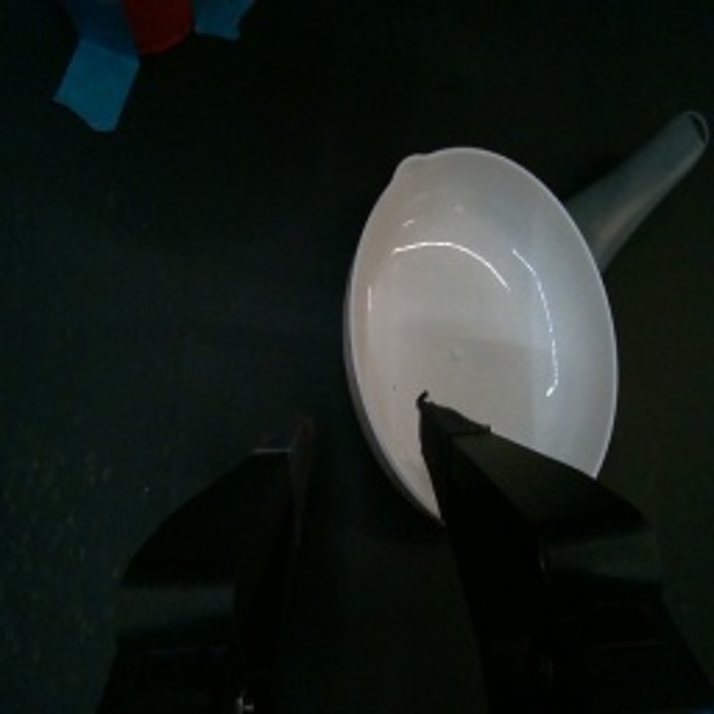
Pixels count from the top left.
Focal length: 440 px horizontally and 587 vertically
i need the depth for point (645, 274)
The depth is 8.2 inches.

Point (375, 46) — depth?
Roughly 7.6 inches.

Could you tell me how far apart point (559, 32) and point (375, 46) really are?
About 3.9 inches.

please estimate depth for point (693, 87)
Somewhere near 9.1 inches.

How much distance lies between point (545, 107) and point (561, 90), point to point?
I'd say 0.5 inches.

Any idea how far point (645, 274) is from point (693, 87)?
Roughly 3.5 inches in a straight line.

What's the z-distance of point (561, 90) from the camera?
Estimated at 8.4 inches.

